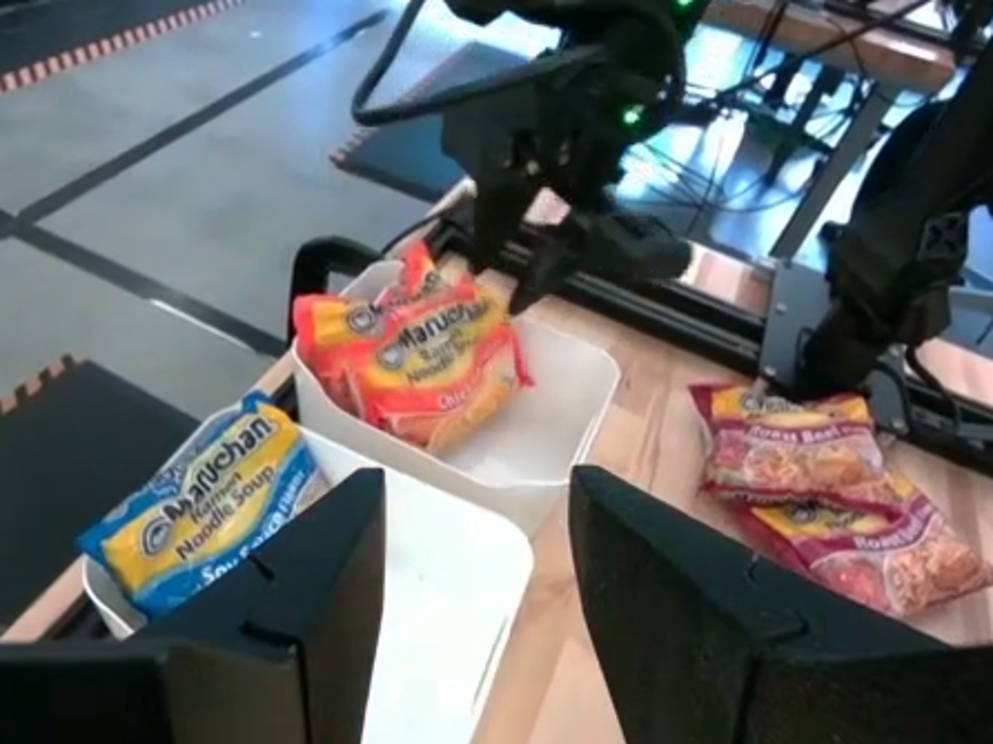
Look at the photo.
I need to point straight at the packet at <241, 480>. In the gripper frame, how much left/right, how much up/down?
102 mm left; 131 mm down.
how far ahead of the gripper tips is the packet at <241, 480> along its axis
251 mm.
